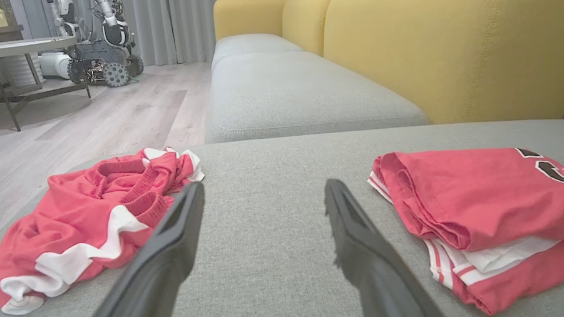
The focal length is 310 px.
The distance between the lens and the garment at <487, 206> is 285 millimetres.
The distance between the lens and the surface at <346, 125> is 743 millimetres.
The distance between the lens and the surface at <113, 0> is 2500 millimetres.
